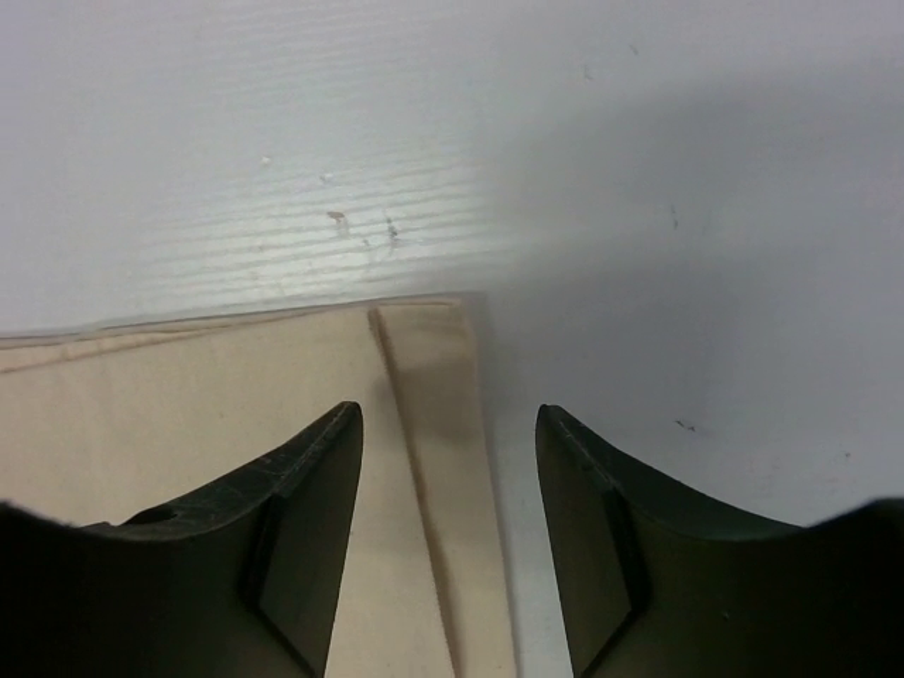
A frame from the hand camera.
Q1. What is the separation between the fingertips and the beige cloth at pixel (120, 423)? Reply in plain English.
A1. 11.3 centimetres from the fingertips.

